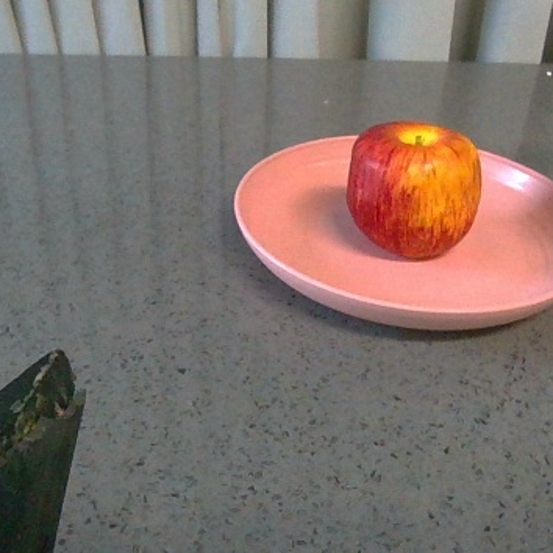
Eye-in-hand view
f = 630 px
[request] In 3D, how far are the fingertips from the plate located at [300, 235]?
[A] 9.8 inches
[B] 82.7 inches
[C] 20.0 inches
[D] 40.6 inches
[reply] A
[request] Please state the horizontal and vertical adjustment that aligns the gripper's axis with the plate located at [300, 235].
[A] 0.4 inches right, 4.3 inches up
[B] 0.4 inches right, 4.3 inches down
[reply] B
